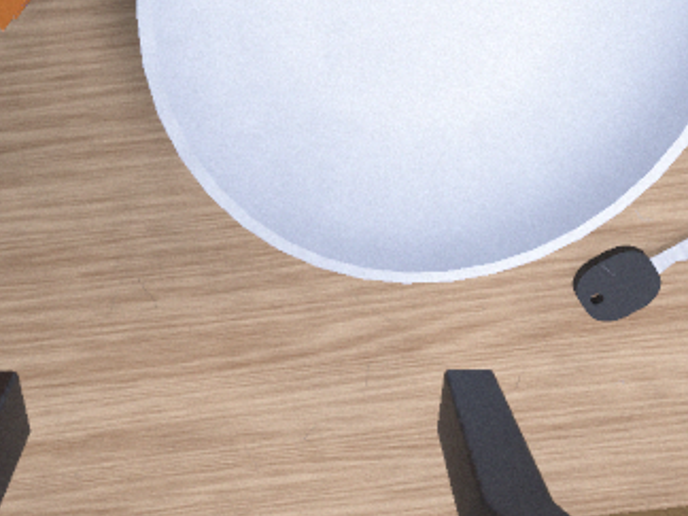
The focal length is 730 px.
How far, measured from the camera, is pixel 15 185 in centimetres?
18.7

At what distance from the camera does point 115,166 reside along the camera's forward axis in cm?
18.7

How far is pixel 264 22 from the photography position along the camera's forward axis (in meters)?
0.164

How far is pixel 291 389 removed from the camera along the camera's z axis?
0.775ft

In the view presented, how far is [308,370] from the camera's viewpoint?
0.763 ft

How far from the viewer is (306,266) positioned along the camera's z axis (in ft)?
0.691

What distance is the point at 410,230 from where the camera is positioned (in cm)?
18.3

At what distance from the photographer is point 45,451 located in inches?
9.48
